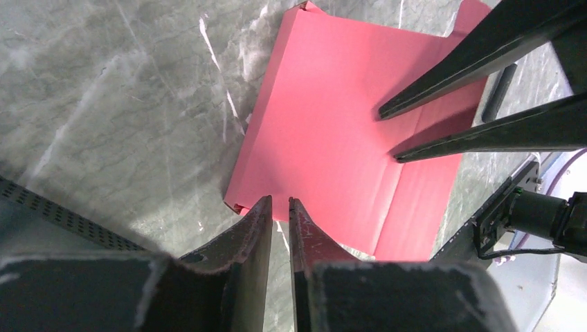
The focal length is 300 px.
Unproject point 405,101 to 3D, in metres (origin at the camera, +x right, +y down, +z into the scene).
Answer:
(0.050, -0.029, 0.131)

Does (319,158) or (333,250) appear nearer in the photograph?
(333,250)

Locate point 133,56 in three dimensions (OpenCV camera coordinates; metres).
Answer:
(-0.080, -0.056, 0.149)

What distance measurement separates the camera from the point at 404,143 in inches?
5.87

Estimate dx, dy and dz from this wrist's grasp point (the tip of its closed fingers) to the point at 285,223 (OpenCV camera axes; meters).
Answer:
(0.001, 0.025, 0.077)

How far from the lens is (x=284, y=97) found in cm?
16.8

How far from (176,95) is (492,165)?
43.0cm

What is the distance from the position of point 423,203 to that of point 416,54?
0.075 metres

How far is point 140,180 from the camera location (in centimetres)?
16.3

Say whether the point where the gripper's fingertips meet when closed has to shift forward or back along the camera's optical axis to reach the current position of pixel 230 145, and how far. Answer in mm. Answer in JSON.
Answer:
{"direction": "forward", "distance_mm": 39}

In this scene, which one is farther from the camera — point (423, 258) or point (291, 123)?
point (291, 123)

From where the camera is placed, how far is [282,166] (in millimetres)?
165

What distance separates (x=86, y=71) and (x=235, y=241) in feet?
0.381

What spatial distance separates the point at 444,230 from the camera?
37.4 cm

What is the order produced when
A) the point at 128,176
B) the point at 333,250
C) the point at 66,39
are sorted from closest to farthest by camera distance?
the point at 333,250 → the point at 66,39 → the point at 128,176

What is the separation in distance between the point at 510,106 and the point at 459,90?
354 mm

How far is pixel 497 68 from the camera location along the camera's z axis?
122 millimetres

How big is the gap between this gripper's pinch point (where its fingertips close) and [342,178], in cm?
3.5

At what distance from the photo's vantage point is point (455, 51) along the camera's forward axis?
4.18 inches

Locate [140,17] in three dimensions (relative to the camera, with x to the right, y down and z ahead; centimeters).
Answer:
(-7.6, -7.5, 14.7)

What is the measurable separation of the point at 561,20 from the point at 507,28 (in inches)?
0.55

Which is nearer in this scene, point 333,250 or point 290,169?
point 333,250

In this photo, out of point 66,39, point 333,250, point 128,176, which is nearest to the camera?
point 333,250

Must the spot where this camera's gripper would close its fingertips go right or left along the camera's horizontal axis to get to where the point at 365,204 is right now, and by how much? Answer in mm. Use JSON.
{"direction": "right", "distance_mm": 43}

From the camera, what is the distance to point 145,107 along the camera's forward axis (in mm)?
156

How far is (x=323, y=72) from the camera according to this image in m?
0.163

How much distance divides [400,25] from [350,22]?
0.119m
